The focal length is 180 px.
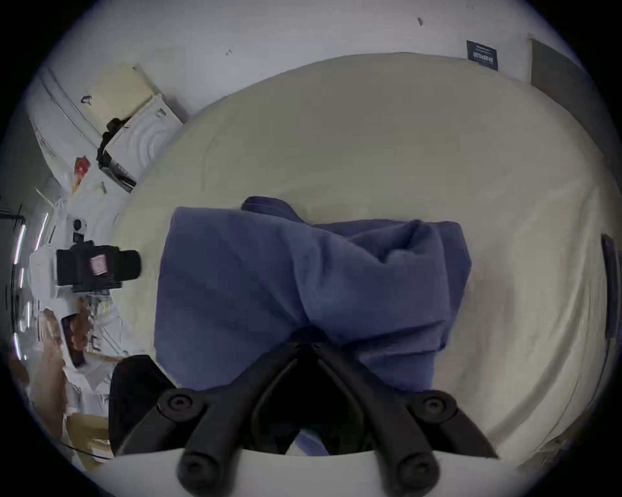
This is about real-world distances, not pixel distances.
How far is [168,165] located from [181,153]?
2.50 inches

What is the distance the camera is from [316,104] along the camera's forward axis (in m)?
0.251

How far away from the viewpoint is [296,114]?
254mm

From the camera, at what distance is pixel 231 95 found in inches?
28.03

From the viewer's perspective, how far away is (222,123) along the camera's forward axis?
0.398 metres

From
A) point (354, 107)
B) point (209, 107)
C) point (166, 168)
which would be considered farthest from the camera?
point (209, 107)

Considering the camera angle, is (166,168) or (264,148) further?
(166,168)

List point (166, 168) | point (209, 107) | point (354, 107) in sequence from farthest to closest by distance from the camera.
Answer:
point (209, 107)
point (166, 168)
point (354, 107)

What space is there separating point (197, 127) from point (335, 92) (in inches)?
24.79

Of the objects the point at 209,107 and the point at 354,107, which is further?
the point at 209,107

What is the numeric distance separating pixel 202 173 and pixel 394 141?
302 mm

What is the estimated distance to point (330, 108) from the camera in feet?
0.752

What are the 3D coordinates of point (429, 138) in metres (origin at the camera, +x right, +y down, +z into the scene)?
(0.134, -0.126, 0.156)

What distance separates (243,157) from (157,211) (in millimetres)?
249

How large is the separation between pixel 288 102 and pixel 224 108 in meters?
0.472

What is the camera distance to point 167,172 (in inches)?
15.84

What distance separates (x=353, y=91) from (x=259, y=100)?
291 millimetres

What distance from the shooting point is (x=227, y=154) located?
26.6cm

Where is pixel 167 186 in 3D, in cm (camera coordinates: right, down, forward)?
(-34.8, -15.1, 33.9)

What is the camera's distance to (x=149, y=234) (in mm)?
285

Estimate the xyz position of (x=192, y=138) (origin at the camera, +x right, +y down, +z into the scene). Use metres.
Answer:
(-0.405, -0.380, 0.470)

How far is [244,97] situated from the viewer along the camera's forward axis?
0.504 m
